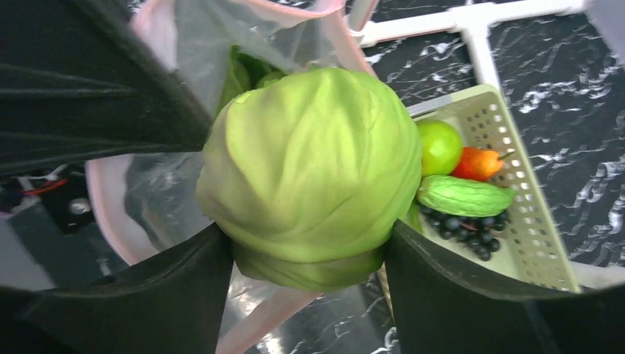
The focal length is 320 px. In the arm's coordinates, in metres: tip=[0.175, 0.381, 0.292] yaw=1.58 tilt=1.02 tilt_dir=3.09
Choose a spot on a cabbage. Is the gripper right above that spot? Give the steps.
Cabbage: at (309, 180)
Where the gripper would land: (309, 221)
Error right in the picture ≈ -0.004 m
Error up in the picture ≈ 0.012 m
Picture right, in the arm's axes = (cos(yaw), sin(yaw)) = (cos(1.58), sin(1.58)) = (-0.009, 1.000)
Picture up, in the arm's axes = (-sin(yaw), cos(yaw)) = (-1.000, -0.009)
Move = error right × picture right + error up × picture up = -0.004 × (-0.009, 1.000) + 0.012 × (-1.000, -0.009) = (-0.012, -0.004) m
Target = tip + move = (0.175, 0.381) + (-0.012, -0.004) = (0.163, 0.377) m
Distance to move = √((-0.012)² + (-0.004)²) = 0.013 m
Lined up (within 0.02 m)? 0.013 < 0.02, so yes
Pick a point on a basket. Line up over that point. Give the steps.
Basket: at (530, 259)
Where the gripper would land: (309, 221)
Error right in the picture ≈ 0.315 m
Error up in the picture ≈ -0.049 m
Picture right, in the arm's axes = (cos(yaw), sin(yaw)) = (cos(1.58), sin(1.58)) = (-0.009, 1.000)
Picture up, in the arm's axes = (-sin(yaw), cos(yaw)) = (-1.000, -0.009)
Move = error right × picture right + error up × picture up = 0.315 × (-0.009, 1.000) + (-0.049) × (-1.000, -0.009) = (0.046, 0.315) m
Target = tip + move = (0.175, 0.381) + (0.046, 0.315) = (0.221, 0.696) m
Distance to move = √(0.046² + 0.315²) = 0.318 m
Lined up before the move (within 0.02 m)? 0.318 ≥ 0.02, so no
